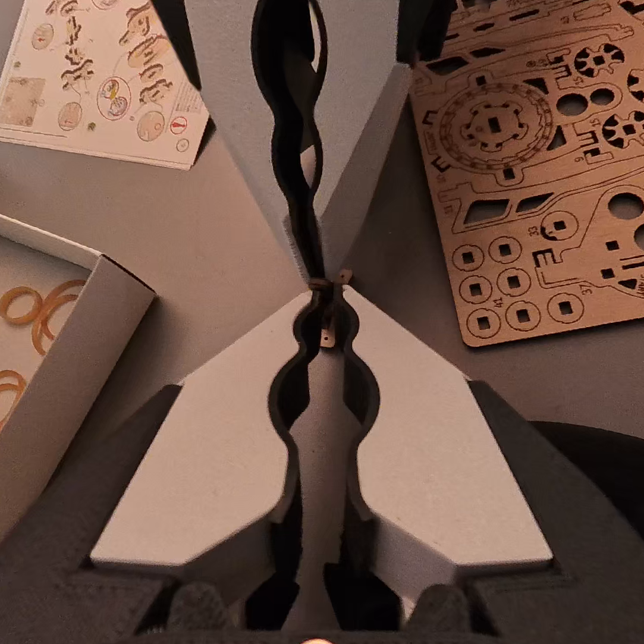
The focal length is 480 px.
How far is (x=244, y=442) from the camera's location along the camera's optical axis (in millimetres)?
82

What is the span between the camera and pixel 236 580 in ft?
0.227

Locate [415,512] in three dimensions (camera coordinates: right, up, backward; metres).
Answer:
(0.014, -0.028, -0.070)

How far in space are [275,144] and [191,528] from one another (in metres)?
0.106

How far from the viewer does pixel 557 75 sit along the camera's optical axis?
0.591ft

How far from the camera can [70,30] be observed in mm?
259

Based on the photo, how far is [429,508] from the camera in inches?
2.76

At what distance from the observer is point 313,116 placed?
5.15 inches

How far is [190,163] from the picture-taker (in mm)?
217

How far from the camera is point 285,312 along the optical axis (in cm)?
11.9

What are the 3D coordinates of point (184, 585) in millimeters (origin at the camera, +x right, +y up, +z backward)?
(-18, -35, -62)

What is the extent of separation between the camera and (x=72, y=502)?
0.073 m

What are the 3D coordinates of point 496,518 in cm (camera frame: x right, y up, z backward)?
(2.6, -2.9, -6.8)
